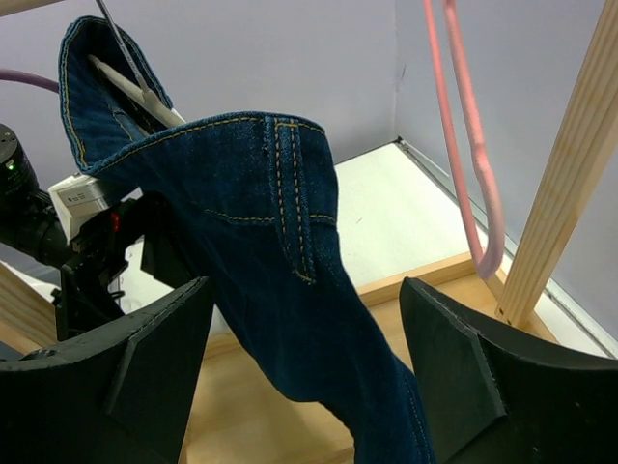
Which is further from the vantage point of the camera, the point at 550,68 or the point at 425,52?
the point at 425,52

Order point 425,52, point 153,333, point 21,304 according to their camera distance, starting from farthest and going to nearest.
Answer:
point 425,52, point 21,304, point 153,333

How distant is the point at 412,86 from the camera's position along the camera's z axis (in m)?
0.850

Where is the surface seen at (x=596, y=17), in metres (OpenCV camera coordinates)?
(0.320, -0.235, 0.417)

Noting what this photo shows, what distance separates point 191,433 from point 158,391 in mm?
550

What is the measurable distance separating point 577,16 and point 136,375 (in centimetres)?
57.1

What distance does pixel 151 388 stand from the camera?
0.295 ft

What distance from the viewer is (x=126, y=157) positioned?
7.68 inches

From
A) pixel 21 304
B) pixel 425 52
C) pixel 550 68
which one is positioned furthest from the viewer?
pixel 425 52

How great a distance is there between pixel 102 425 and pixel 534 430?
76 mm

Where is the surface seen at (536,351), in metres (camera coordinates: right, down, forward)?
(0.046, 0.024, 0.075)

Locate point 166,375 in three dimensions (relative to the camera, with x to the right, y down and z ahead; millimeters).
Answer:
(-37, 38, 100)

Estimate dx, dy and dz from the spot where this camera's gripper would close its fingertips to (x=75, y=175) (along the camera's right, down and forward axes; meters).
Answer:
(-0.174, -0.061, 0.138)

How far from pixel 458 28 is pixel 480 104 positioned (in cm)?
13.1

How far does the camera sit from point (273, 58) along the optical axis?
2.528 feet

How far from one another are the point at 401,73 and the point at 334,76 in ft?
0.523

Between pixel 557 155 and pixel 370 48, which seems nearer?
pixel 557 155

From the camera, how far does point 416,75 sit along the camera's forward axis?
81.5 centimetres

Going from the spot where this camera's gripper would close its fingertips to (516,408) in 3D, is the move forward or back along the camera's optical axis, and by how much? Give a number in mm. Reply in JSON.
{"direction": "back", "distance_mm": 82}

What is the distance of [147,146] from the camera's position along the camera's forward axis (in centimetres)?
18.9

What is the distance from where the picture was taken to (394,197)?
0.825 meters

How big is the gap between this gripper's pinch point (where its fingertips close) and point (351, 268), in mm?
578

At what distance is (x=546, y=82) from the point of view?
511mm

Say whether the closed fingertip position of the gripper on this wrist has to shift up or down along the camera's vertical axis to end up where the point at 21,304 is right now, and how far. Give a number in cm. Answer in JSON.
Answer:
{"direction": "down", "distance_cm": 4.4}

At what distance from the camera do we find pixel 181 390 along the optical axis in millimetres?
112

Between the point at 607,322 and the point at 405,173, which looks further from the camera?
the point at 405,173

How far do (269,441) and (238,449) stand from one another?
0.149 feet
